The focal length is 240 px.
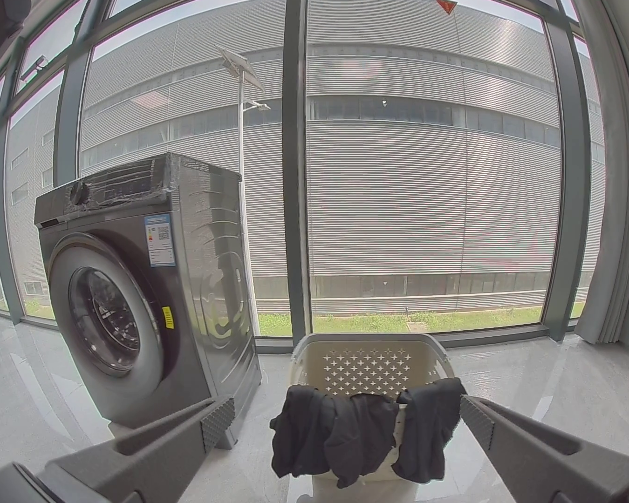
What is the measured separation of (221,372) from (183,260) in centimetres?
34.0

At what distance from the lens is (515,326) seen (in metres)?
1.105

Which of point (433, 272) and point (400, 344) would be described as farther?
point (433, 272)

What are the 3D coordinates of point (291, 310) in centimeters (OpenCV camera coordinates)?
(-10.2, 25.6, 102.7)

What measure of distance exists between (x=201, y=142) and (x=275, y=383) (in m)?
1.158

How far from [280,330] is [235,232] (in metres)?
0.647

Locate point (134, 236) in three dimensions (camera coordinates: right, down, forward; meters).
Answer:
(-0.401, -0.040, 0.480)

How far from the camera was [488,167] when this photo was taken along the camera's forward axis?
982 mm

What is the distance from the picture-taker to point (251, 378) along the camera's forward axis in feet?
2.748

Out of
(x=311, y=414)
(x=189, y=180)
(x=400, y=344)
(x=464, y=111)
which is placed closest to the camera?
(x=311, y=414)

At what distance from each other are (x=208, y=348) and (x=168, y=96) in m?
1.256

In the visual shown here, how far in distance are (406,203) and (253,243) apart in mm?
738

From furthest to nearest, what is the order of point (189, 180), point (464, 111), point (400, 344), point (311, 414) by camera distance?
1. point (464, 111)
2. point (400, 344)
3. point (189, 180)
4. point (311, 414)

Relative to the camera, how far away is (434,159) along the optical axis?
1.008 meters

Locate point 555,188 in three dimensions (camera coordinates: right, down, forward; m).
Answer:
(1.322, -0.395, 0.949)

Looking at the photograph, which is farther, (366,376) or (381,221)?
(381,221)

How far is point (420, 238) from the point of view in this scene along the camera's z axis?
1.082 m

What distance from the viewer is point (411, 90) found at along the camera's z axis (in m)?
0.952

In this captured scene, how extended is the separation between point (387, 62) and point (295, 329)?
1.294 meters

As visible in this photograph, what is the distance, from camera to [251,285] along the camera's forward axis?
3.909 ft

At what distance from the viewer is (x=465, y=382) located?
2.645 feet

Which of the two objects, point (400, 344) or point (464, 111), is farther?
point (464, 111)

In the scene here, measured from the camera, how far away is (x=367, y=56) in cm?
93.2
